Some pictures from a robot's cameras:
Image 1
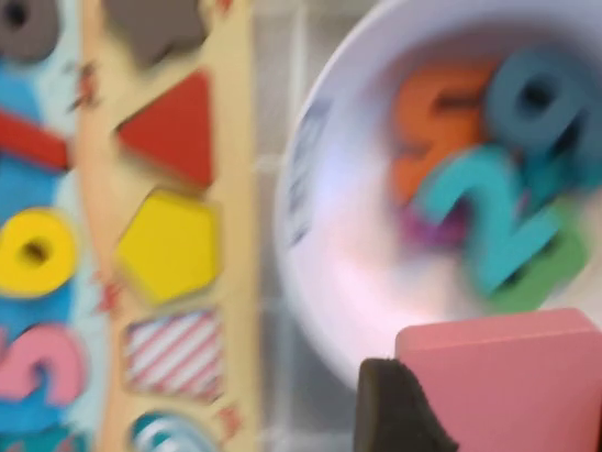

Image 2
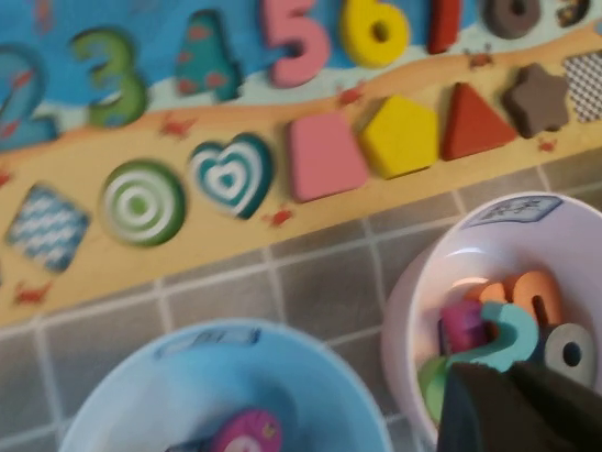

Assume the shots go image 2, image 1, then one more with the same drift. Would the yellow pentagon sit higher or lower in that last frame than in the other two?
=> lower
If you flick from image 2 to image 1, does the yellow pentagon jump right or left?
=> left
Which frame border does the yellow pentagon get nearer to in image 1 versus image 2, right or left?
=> left
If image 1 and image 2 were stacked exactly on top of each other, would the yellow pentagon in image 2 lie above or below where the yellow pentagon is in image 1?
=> above
